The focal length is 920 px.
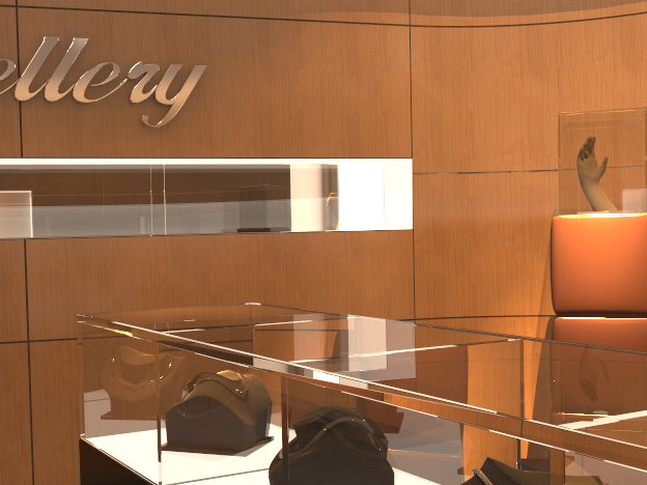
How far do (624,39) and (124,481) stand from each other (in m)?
3.99

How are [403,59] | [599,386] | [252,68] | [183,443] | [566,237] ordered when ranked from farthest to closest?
[403,59]
[252,68]
[566,237]
[183,443]
[599,386]

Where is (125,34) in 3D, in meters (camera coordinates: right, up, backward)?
(-1.01, 1.06, -4.69)

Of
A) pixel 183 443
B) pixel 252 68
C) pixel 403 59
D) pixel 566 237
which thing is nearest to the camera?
pixel 183 443

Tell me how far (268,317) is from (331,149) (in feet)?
8.90

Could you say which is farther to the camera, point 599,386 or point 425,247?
point 425,247

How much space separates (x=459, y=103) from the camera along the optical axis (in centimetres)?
535

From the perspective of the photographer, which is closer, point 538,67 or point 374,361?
point 374,361

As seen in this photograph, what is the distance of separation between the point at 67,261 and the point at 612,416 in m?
3.83

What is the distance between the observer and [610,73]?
5251 millimetres

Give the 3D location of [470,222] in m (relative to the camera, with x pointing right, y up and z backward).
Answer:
(0.84, 0.11, -5.37)

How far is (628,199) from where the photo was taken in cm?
448

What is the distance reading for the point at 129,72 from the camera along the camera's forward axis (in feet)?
15.4

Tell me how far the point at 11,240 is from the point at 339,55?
203 cm

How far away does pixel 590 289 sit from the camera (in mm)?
4496

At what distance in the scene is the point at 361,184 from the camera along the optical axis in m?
5.17

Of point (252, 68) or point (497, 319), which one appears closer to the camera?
point (252, 68)

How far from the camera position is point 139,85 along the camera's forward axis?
466 centimetres

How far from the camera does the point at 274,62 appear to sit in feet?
16.3

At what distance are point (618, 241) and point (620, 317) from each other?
363 millimetres

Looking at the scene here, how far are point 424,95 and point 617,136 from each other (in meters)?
1.20

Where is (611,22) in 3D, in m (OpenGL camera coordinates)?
(1.59, 1.22, -5.24)

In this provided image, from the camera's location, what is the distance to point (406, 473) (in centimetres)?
132
